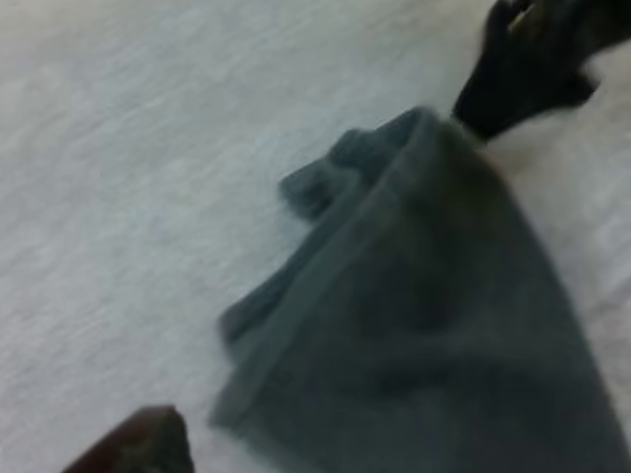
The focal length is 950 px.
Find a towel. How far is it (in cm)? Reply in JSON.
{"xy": [428, 380], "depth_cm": 38.7}
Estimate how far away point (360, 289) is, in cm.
40.1
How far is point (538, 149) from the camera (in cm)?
48.6
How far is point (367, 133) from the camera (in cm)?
46.3
